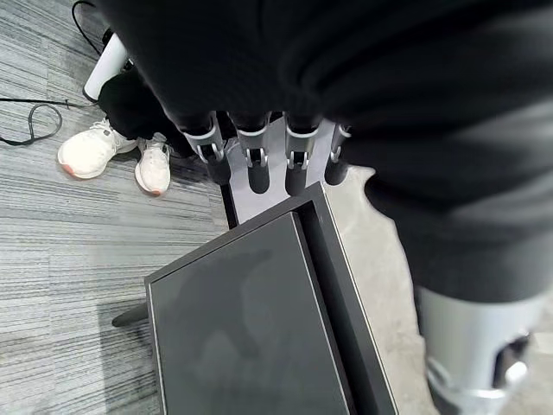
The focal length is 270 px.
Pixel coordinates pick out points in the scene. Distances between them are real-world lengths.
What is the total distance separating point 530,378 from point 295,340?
246mm

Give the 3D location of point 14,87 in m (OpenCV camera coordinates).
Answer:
(-0.630, -0.320, 0.622)

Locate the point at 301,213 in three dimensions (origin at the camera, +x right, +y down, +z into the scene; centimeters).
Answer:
(2.2, -1.2, 32.2)

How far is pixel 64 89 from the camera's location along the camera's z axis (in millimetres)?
713

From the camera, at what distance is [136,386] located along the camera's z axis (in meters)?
0.614

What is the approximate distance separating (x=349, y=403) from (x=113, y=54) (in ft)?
2.921

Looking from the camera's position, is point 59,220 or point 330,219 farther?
point 59,220

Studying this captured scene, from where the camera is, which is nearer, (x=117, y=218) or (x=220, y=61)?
(x=220, y=61)

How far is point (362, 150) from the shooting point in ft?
0.196

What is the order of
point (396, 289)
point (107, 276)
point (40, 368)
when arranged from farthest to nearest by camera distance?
point (107, 276) → point (40, 368) → point (396, 289)

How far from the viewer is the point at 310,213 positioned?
1.028 feet

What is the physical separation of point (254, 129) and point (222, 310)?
1.012ft

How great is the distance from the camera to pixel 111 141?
2.316ft

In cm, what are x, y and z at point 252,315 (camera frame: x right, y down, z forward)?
(-3.9, 11.8, 34.8)

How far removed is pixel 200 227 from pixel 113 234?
0.908 ft

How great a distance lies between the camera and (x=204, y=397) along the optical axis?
15.30 inches

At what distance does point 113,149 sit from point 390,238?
747mm

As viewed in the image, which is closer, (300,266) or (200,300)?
(300,266)

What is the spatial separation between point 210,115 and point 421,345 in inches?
9.85

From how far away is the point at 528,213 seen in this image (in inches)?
1.92

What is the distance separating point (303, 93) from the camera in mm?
62

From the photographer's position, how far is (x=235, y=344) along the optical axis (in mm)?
361

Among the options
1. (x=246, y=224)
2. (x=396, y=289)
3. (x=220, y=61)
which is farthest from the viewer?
(x=246, y=224)
